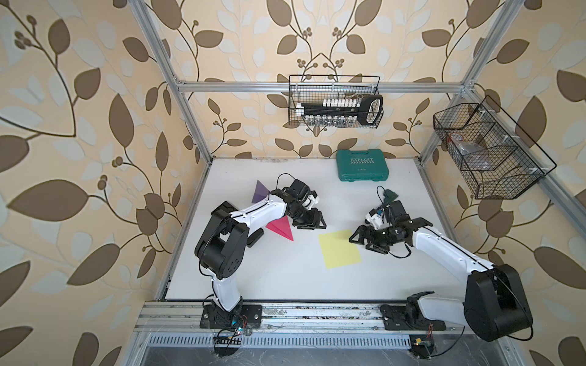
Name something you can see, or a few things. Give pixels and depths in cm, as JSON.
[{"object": "green tool case", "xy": [362, 164], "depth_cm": 113.8}, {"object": "plastic bag in basket", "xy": [474, 156], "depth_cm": 71.1}, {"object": "black socket holder tool", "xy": [365, 109], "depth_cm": 85.5}]
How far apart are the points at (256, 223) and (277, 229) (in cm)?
40.7
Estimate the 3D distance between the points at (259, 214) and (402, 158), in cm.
98.3
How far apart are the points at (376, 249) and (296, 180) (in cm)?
36.5
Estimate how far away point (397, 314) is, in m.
0.742
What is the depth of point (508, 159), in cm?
70.7
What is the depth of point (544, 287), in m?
0.628
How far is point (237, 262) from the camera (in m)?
0.507
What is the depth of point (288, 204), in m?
0.669
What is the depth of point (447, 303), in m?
0.539
